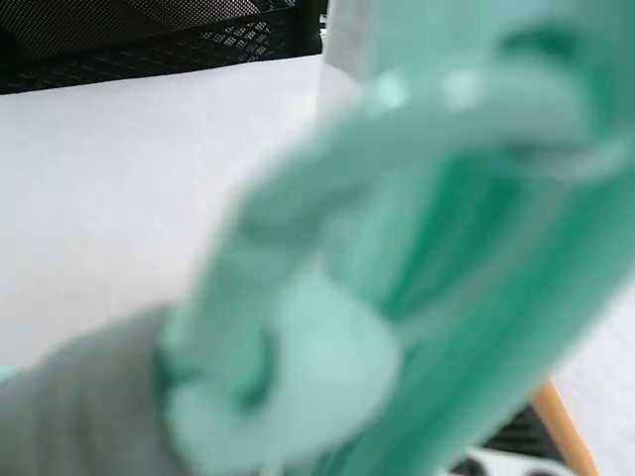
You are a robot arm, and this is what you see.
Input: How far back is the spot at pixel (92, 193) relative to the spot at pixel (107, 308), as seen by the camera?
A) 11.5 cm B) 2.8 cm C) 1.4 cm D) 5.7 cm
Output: D
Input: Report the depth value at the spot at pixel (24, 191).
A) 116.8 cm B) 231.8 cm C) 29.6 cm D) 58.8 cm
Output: C
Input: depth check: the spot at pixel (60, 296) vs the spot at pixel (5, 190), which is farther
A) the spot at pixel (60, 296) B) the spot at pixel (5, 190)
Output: B
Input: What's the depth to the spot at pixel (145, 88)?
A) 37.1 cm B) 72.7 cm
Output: A
